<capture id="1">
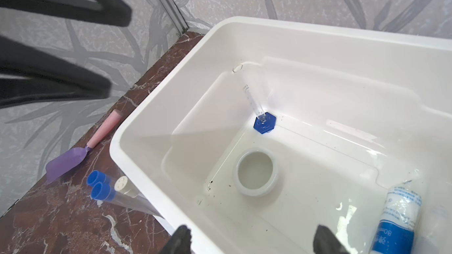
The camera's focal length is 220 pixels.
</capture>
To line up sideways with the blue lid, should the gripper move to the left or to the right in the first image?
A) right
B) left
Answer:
B)
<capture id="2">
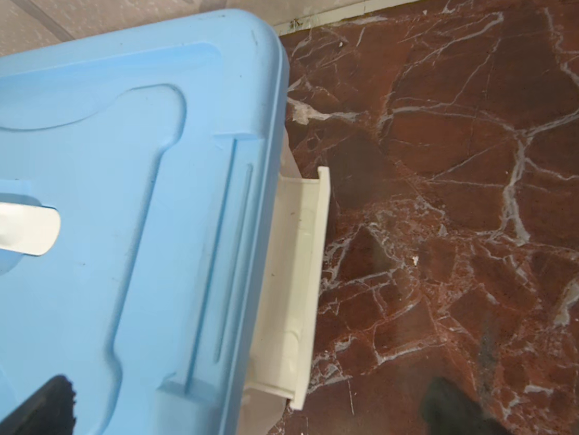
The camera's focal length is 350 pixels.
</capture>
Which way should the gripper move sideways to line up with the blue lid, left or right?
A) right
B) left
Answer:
B)
